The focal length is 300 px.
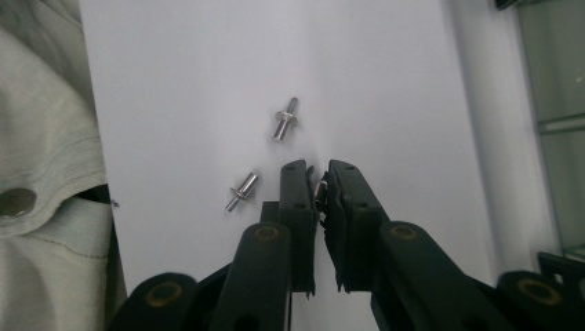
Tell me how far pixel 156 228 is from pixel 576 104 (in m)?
0.169

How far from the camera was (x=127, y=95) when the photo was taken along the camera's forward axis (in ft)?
0.387

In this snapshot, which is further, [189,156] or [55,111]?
[55,111]

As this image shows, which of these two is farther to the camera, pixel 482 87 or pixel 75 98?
pixel 75 98

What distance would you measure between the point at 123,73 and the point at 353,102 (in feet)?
0.300

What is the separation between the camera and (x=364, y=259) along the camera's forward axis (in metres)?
0.072

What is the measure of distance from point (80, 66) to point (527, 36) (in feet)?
0.787

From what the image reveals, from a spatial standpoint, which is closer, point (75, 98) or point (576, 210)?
point (576, 210)

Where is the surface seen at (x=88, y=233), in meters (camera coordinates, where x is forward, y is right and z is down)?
(0.136, -0.093, 0.031)

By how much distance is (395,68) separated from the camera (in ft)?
0.379

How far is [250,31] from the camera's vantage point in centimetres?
11.6

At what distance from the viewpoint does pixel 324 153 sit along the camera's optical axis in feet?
0.382

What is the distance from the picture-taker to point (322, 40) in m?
0.116

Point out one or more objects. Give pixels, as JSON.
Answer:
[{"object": "small metal rivet", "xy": [318, 191]}]

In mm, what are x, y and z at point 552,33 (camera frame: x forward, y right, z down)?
(113, 99, -50)

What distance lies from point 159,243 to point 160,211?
0.50 inches

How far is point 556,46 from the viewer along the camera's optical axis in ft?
0.371

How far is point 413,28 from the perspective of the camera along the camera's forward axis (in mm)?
115
